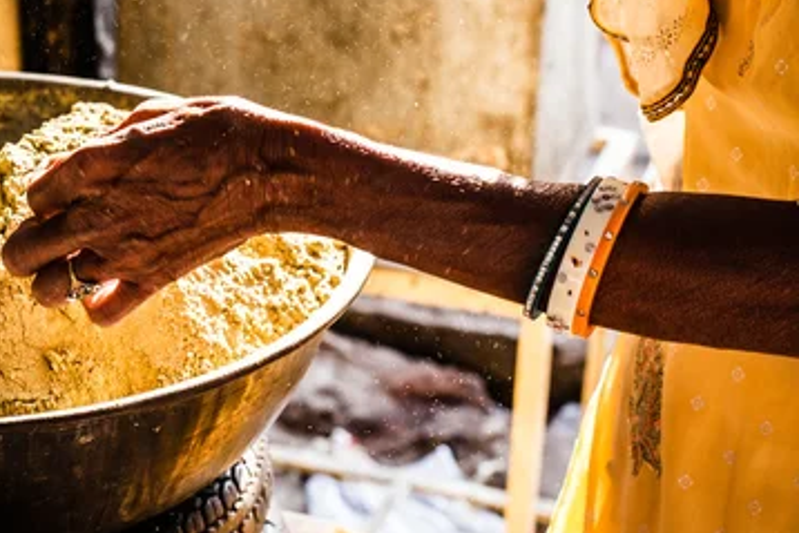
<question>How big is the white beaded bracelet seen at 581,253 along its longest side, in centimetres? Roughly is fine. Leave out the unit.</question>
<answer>7</answer>
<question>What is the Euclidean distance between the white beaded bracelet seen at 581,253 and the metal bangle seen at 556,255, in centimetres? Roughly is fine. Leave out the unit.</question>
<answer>1</answer>
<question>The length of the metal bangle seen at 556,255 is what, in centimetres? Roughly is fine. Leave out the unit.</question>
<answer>7</answer>
